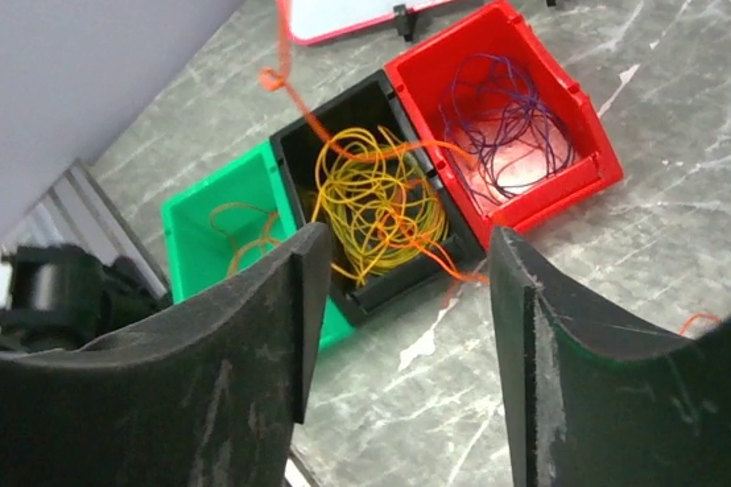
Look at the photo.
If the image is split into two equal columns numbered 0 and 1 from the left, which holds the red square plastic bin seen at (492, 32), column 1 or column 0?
column 1
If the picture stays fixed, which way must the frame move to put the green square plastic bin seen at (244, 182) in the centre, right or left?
left
